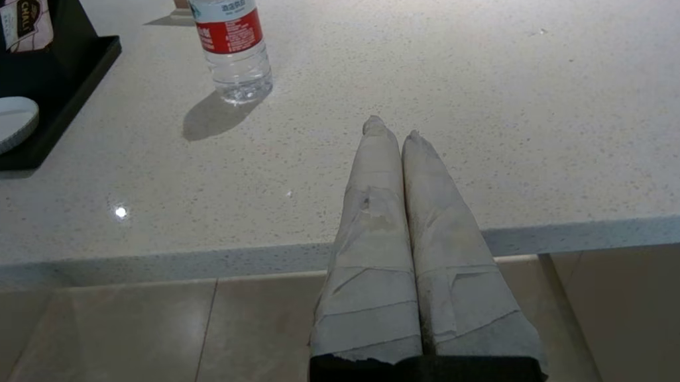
- Is the spot at (x=643, y=72) or is the spot at (x=215, y=225) the farther one from the camera?
- the spot at (x=643, y=72)
- Estimate how far from the lens the spot at (x=565, y=228) is.
- roughly 0.326 meters
- The spot at (x=288, y=114) from the spot at (x=565, y=228), distance?
- roughly 0.285 meters
- The spot at (x=598, y=81) from the spot at (x=215, y=225), distance?
- roughly 0.411 meters
- Where along the depth axis is the spot at (x=621, y=98), counting from the camera?
- roughly 0.413 meters
- For this image, determine the depth of the spot at (x=578, y=247).
- roughly 0.341 meters
- What distance is the spot at (x=598, y=81) from the camera at?
- roughly 0.433 meters
- How far from the camera would you say the spot at (x=288, y=114) is?
- roughly 0.450 meters
